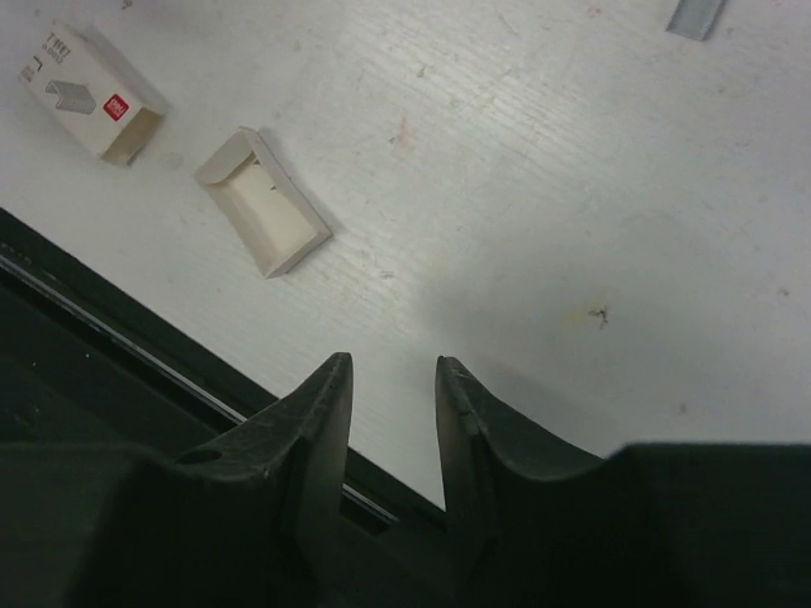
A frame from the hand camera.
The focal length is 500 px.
Not the length, the width: how wide is the small white staple box near x=74, y=76?

36 mm

